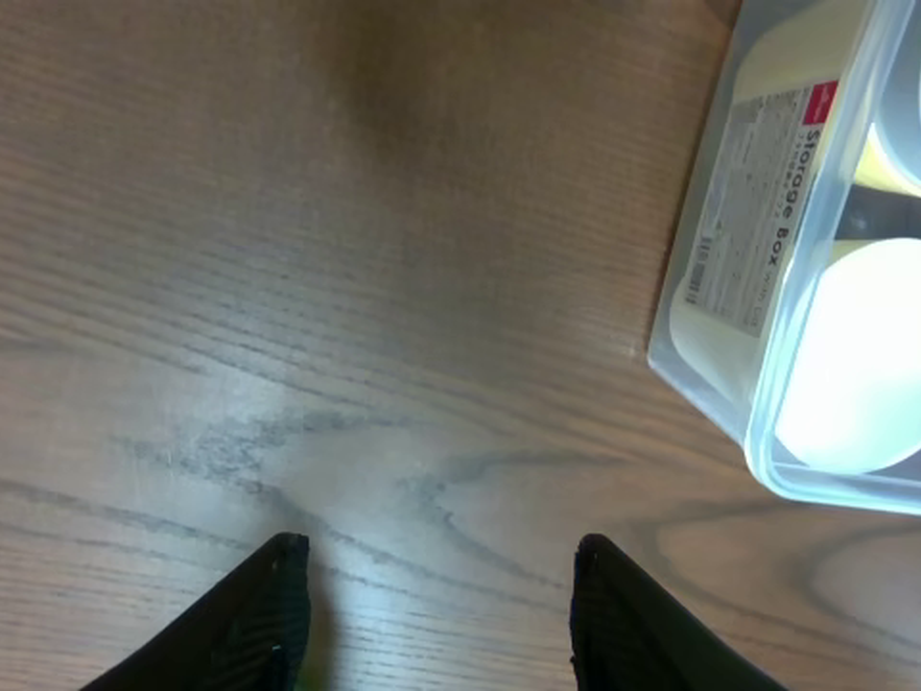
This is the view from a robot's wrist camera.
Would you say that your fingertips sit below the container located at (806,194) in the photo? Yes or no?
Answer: yes
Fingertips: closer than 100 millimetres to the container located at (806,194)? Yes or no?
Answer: no
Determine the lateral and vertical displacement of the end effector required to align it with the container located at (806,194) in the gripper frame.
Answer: 110 millimetres to the right and 34 millimetres up
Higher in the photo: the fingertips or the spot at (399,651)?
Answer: the fingertips
